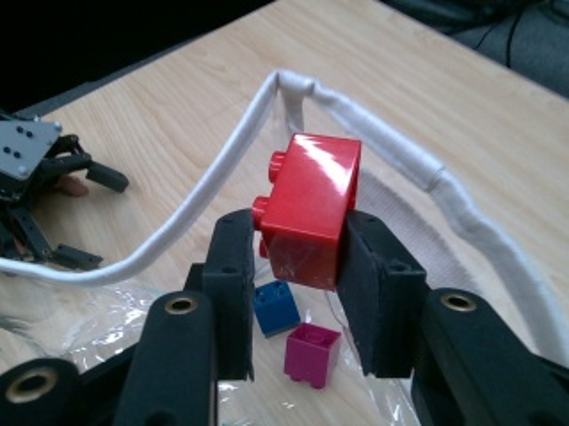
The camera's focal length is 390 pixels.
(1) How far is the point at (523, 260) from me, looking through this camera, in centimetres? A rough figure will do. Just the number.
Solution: 12
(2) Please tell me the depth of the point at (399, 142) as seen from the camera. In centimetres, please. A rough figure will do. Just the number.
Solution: 14
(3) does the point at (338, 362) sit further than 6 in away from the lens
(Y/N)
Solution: Y
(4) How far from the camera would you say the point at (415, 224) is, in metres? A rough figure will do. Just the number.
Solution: 0.18
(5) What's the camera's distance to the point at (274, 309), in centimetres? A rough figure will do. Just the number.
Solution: 29
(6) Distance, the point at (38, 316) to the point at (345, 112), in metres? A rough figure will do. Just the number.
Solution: 0.33
